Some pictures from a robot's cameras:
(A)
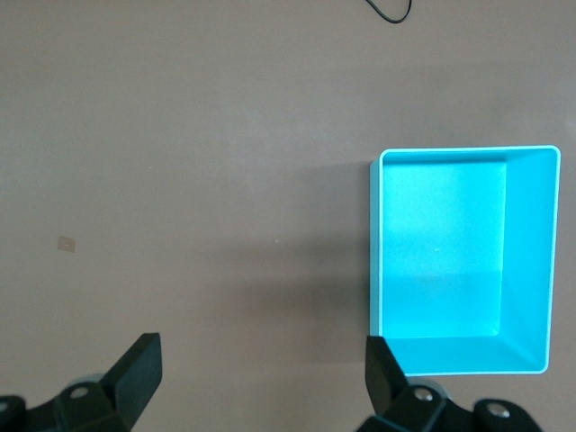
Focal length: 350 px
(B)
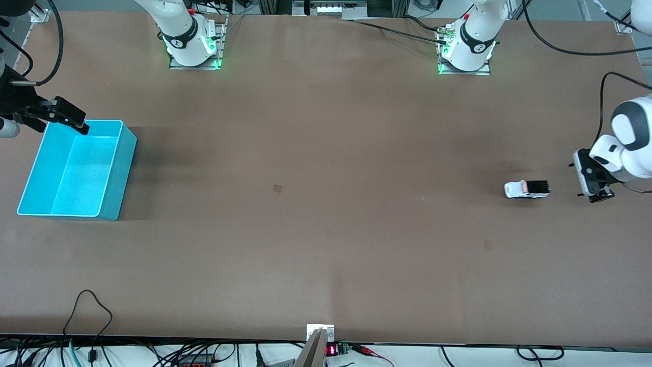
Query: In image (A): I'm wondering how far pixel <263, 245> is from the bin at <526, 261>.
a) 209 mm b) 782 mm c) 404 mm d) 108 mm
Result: c) 404 mm
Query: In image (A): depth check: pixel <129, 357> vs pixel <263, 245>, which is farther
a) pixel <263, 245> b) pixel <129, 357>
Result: a) pixel <263, 245>
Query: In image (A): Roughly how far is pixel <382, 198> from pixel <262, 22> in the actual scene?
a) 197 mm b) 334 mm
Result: b) 334 mm
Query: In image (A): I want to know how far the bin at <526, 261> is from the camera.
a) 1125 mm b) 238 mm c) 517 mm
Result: c) 517 mm
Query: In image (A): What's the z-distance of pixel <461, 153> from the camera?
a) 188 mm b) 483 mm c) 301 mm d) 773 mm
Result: b) 483 mm
